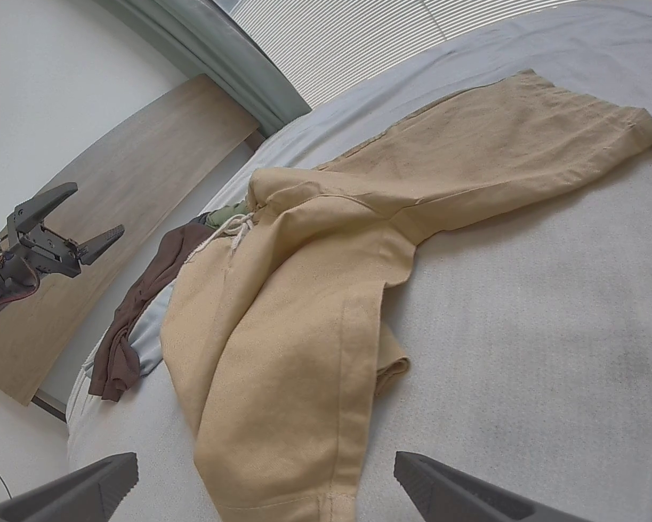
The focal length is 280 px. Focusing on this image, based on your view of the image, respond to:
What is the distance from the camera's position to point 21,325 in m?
0.47

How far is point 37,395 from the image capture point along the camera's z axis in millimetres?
458

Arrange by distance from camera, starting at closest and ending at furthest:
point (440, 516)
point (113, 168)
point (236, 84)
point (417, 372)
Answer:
point (440, 516)
point (417, 372)
point (113, 168)
point (236, 84)

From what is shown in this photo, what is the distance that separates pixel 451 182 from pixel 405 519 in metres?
0.23

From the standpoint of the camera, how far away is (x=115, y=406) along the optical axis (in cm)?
30.2

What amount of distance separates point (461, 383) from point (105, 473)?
0.14 meters

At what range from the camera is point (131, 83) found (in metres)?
0.96

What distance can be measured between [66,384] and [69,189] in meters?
0.82

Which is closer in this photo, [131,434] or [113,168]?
[131,434]

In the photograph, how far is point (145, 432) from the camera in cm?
21.3

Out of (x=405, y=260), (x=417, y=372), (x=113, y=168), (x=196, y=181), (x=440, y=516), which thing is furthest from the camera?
(x=196, y=181)

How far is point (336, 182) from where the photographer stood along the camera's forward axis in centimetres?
24.3

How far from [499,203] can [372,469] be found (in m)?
0.16

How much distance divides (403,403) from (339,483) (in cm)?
4.8

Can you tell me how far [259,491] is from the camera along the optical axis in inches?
3.43

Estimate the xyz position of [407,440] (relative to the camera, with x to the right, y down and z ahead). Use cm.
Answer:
(4.0, 7.7, 10.7)

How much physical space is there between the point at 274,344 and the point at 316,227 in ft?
0.30

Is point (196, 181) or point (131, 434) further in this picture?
point (196, 181)

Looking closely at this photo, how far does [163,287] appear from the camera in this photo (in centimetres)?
39.2

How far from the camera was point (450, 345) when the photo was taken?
131 mm

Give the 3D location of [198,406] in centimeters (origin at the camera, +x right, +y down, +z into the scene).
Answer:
(-6.9, 8.0, 12.8)

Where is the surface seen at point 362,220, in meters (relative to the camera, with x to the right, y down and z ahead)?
(0.025, -0.028, 0.194)

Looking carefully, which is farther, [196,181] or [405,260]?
[196,181]
